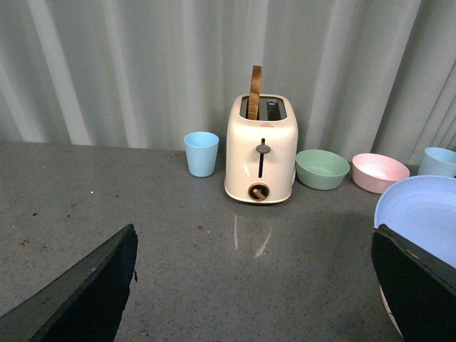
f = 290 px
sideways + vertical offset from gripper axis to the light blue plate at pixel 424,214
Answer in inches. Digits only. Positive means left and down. -10.1, 6.6
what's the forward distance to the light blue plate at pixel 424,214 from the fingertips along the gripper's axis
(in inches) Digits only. 8.9
